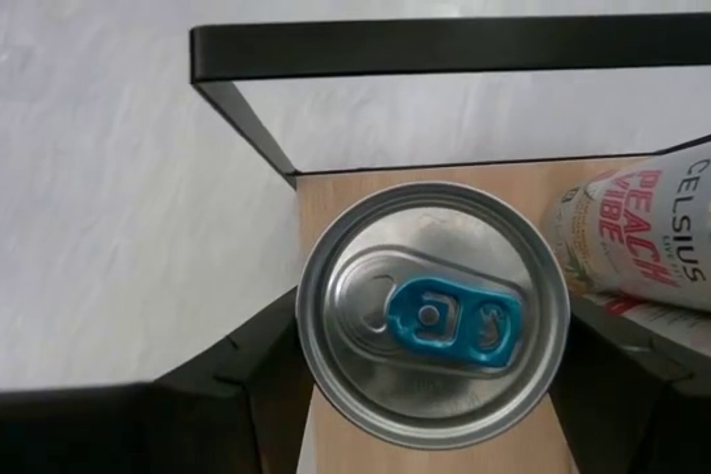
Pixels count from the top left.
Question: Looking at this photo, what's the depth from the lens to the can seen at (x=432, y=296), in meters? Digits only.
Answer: 0.086

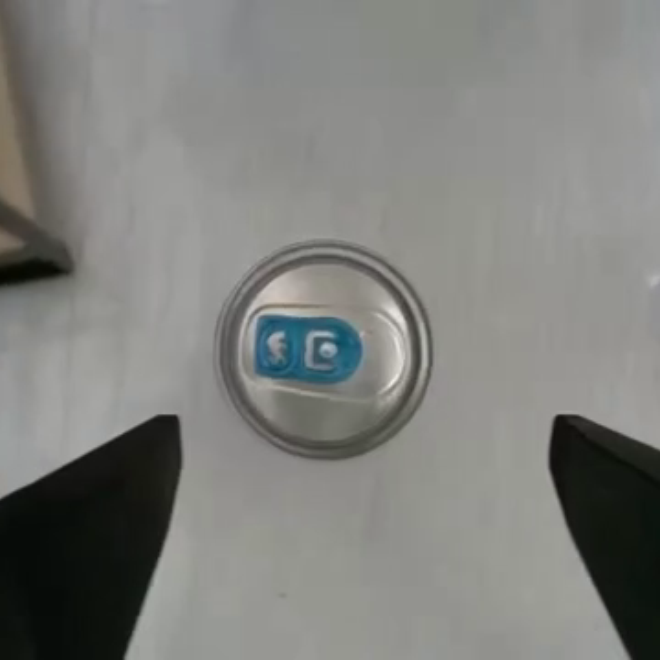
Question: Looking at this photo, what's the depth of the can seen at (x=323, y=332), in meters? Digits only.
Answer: 0.271

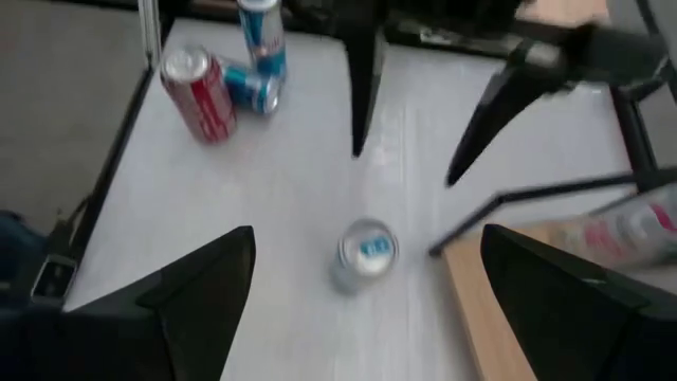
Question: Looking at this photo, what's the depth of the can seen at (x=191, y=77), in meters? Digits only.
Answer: 0.360

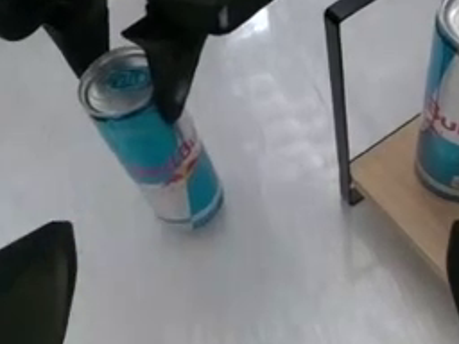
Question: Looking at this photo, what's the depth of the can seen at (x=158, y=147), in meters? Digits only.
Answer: 0.342

